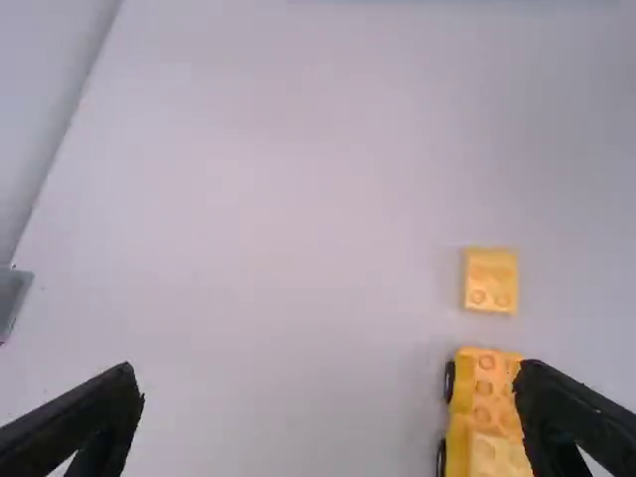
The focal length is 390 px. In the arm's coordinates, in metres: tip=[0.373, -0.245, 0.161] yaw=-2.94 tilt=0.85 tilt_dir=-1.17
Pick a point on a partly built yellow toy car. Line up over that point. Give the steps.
Partly built yellow toy car: pixel (482, 446)
Going straight down, the gripper lands at: (389, 389)
Offset right in the image ≈ 0.053 m
Offset up in the image ≈ -0.031 m
Image right, in the arm's axes = (cos(yaw), sin(yaw)) = (cos(-2.94), sin(-2.94)) = (-0.980, -0.200)
Image up, in the arm's axes = (-sin(yaw), cos(yaw)) = (0.200, -0.980)
Move = offset right * image right + offset up * image up = 0.053 * (-0.980, -0.200) + (-0.031) * (0.200, -0.980) = (-0.058, 0.020) m
Target = tip + move = (0.373, -0.245) + (-0.058, 0.020) = (0.315, -0.225) m
Length of the move = sqrt((-0.058)^2 + 0.020^2) = 0.061 m
Already lined up (within 0.02 m)? 0.061 >= 0.02, so no
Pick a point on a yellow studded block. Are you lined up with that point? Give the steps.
Yellow studded block: pixel (491, 288)
Going straight down, the gripper lands at: (389, 389)
Offset right in the image ≈ 0.073 m
Offset up in the image ≈ 0.061 m
Image right, in the arm's axes = (cos(yaw), sin(yaw)) = (cos(-2.94), sin(-2.94)) = (-0.980, -0.200)
Image up, in the arm's axes = (-sin(yaw), cos(yaw)) = (0.200, -0.980)
Move = offset right * image right + offset up * image up = 0.073 * (-0.980, -0.200) + 0.061 * (0.200, -0.980) = (-0.059, -0.074) m
Target = tip + move = (0.373, -0.245) + (-0.059, -0.074) = (0.314, -0.319) m
Length of the move = sqrt((-0.059)^2 + (-0.074)^2) = 0.095 m
Lined up (within 0.02 m)? 0.095 >= 0.02, so no
